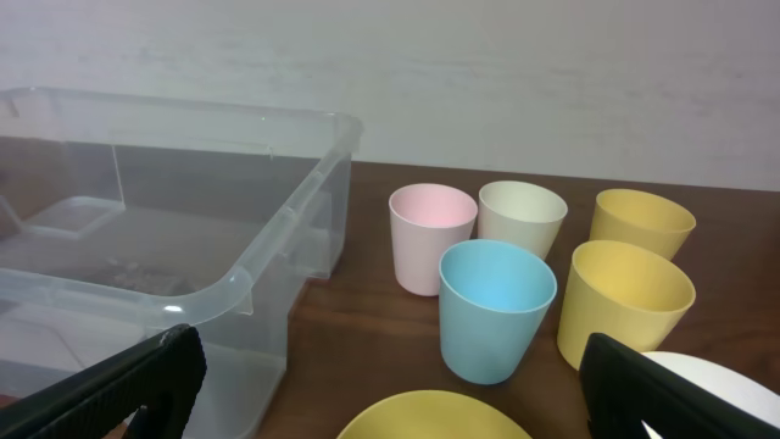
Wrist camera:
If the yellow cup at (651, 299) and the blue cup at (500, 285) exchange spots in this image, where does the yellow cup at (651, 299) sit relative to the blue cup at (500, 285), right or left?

left

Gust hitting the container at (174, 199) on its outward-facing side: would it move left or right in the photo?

right

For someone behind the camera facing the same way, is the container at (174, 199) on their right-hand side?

no

